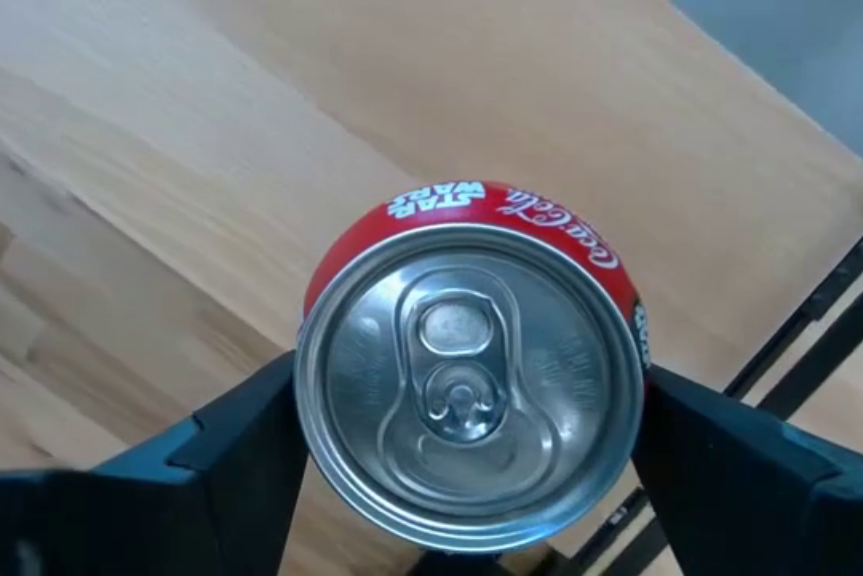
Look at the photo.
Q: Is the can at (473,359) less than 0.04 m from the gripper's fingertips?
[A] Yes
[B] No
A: A
